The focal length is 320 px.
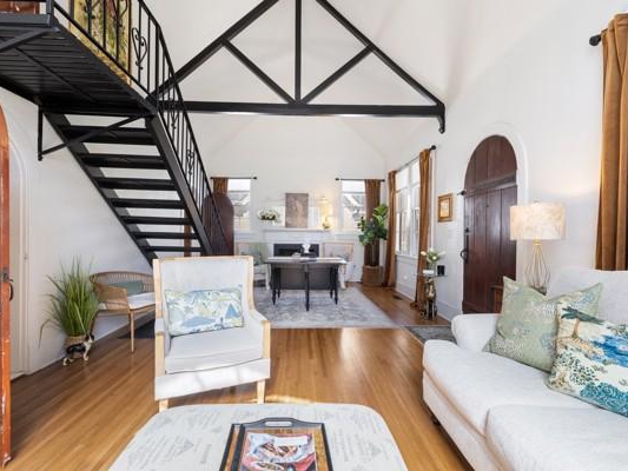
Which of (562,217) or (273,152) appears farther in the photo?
(273,152)

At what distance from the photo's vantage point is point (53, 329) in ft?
9.63

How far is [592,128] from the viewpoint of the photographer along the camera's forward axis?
230 cm

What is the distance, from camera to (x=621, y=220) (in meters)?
1.97

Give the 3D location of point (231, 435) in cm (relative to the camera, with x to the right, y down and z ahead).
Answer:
(-30, 72, 115)

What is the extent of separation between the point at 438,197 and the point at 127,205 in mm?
4267

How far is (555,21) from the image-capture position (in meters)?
2.60

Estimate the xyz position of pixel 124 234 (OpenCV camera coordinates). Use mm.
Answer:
(-2405, -7, 4012)

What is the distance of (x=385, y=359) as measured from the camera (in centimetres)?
305

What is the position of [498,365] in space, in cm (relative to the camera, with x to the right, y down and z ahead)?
(99, 70, 172)

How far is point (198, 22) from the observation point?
13.6 feet

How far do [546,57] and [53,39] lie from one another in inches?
139

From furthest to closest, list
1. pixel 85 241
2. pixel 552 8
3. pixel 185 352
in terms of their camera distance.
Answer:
pixel 85 241, pixel 552 8, pixel 185 352

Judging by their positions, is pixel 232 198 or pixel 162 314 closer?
pixel 162 314

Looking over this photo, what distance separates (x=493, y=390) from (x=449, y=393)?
0.79 feet

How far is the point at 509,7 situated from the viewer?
2.90m

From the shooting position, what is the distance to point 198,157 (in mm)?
3963

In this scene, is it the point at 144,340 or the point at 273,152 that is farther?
the point at 273,152

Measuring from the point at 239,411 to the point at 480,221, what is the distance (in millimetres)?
3429

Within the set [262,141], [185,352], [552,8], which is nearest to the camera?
[185,352]

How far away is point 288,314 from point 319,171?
4211mm

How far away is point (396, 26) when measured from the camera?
414 cm

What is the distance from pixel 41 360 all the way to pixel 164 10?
391 cm
